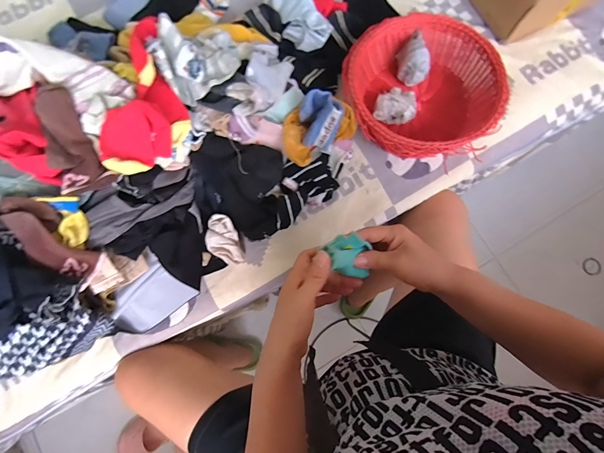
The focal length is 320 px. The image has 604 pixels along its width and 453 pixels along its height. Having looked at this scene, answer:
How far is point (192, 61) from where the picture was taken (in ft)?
1.519

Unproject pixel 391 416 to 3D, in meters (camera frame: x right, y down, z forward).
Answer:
(0.086, 0.183, 0.304)

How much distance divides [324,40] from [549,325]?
58.6 centimetres

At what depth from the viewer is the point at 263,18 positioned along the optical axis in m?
0.627

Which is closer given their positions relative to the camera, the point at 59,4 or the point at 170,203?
the point at 170,203

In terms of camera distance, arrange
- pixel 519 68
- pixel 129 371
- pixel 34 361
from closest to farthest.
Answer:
pixel 34 361 → pixel 129 371 → pixel 519 68

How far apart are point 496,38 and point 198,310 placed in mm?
816

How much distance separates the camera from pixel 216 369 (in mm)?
578

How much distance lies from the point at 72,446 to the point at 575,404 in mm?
1279

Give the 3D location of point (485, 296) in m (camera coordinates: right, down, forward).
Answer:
(0.206, 0.078, 0.356)

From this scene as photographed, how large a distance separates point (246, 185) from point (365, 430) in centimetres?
38.1

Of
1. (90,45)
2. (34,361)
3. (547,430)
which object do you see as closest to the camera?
(547,430)

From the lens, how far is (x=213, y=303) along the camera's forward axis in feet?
1.909

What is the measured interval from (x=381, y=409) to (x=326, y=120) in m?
0.405

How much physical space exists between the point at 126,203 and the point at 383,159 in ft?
1.511

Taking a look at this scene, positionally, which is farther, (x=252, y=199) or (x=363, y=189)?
(x=363, y=189)

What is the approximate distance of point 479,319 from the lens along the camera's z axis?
15.03 inches

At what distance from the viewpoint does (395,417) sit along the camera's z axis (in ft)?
0.984

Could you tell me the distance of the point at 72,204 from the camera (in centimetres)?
43.6

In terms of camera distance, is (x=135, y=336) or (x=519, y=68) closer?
(x=135, y=336)

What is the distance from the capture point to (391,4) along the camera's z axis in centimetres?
70.6

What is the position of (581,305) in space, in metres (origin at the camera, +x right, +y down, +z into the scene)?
(0.908, 0.256, 1.025)

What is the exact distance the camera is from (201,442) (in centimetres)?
49.9
